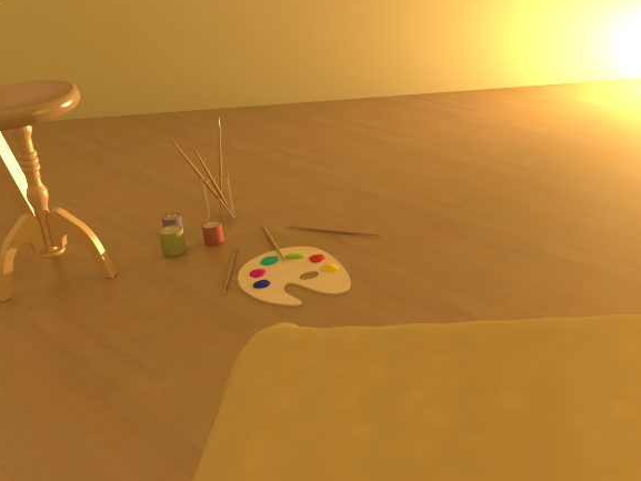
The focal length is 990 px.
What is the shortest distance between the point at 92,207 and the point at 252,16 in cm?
126

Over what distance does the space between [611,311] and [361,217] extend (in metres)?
0.95

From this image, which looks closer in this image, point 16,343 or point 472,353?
point 472,353

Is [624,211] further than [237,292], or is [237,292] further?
[624,211]

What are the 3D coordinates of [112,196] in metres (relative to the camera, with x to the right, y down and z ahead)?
(-0.74, -0.16, 3.53)

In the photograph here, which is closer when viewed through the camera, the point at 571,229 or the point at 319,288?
the point at 319,288

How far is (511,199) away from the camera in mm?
3087

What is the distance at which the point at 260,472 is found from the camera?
1261mm

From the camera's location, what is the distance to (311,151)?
3737mm

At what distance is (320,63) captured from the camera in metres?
4.29

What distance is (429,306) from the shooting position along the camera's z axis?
98.7 inches

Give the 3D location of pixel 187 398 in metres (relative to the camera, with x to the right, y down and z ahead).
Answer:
(-0.30, 0.36, 2.24)

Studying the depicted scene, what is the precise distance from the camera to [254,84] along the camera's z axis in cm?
437

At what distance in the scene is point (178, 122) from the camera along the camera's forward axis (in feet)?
14.1

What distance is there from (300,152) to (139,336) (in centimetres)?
138

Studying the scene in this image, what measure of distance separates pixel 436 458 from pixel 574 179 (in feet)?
6.91

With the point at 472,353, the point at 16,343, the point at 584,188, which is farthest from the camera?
the point at 584,188

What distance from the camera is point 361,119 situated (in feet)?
13.3

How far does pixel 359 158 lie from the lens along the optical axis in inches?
142

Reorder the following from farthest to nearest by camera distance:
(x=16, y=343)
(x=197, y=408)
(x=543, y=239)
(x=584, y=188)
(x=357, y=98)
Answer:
(x=357, y=98)
(x=584, y=188)
(x=543, y=239)
(x=16, y=343)
(x=197, y=408)

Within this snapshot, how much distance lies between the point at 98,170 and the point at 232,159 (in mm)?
525

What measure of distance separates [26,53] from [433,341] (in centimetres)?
343

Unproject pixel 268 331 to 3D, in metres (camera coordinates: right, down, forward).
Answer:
(-0.08, 0.15, 1.60)
